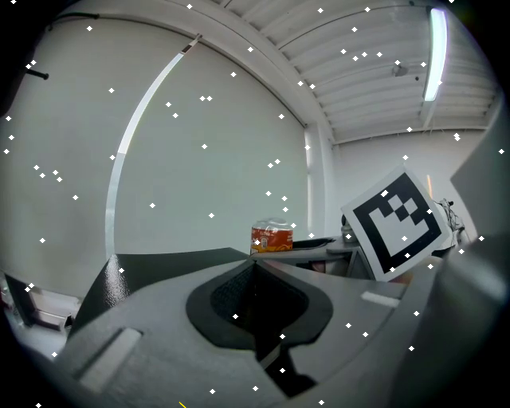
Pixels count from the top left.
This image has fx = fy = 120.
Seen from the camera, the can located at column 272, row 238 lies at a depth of one hundred fifty-eight millimetres.
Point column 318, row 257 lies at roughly ninety-five millimetres from the camera.
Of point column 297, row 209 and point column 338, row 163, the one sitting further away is point column 338, row 163.
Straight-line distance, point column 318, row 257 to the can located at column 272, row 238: seventy-one millimetres.
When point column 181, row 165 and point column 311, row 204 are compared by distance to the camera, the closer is point column 181, row 165.
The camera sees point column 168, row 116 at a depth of four hundred fifty-three millimetres.
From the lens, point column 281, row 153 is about one thousand one hundred seventeen millimetres away.
